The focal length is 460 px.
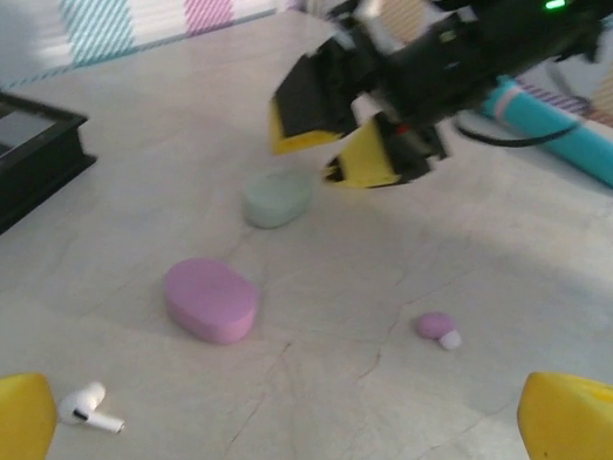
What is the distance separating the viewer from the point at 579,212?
0.409m

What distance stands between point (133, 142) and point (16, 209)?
12.5 centimetres

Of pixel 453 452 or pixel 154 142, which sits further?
pixel 154 142

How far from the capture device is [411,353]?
11.10 inches

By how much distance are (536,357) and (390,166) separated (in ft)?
0.537

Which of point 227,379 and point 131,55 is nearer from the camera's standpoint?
point 227,379

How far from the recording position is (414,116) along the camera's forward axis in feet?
0.987

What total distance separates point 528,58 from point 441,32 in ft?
0.172

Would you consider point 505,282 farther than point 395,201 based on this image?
No

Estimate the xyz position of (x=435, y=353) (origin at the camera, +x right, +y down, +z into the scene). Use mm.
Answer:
(78, 75, 284)

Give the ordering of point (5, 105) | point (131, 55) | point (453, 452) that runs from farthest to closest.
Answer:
point (131, 55), point (5, 105), point (453, 452)

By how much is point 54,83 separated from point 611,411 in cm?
56.2

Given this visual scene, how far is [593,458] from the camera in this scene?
7.5 cm

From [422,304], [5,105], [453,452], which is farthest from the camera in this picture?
[5,105]

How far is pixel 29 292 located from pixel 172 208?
11.7 centimetres

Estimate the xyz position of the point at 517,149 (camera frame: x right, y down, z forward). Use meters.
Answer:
(0.216, -0.082, 0.480)

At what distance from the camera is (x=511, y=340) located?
298mm

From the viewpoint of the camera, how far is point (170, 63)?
55.4 cm

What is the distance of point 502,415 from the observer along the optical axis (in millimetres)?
259

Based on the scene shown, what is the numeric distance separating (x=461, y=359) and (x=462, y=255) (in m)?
0.094

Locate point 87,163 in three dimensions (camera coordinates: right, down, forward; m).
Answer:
(-0.187, -0.057, 0.382)

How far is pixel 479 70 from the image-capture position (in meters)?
0.277

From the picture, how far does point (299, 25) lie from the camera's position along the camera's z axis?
0.699 m
